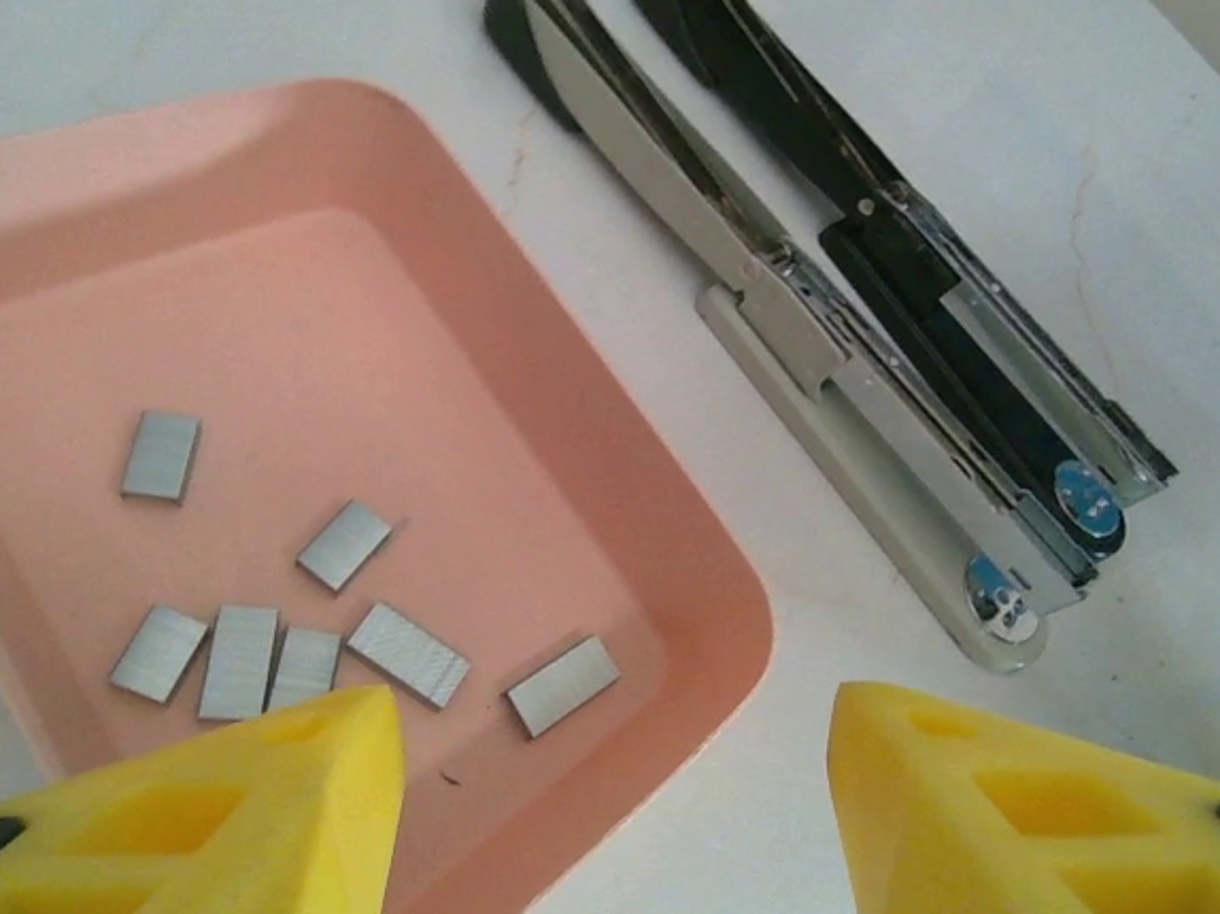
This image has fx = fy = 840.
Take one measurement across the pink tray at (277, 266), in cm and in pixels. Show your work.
Physical size ≈ 18.1 cm
Opposite edges: (11, 141), (556, 876)
Size in pixels = √((556 - 11)² + (876 - 141)²) = 915 px
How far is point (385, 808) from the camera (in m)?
0.090
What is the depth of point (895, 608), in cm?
25.0
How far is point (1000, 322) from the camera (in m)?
0.286
